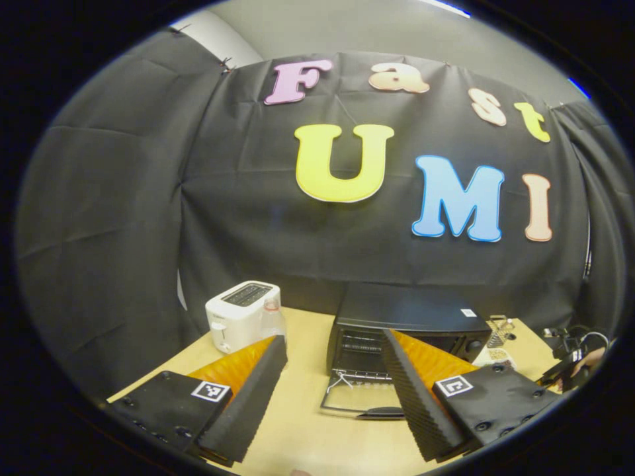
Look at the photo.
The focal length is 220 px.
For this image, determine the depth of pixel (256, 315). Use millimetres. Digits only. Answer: 501
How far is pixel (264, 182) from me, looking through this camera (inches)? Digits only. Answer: 29.1
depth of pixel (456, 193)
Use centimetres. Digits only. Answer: 60.3
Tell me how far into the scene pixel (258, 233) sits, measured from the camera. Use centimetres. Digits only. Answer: 77.3
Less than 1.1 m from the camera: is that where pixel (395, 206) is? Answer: Yep.
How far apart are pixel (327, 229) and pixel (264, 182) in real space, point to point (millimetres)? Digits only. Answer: 305
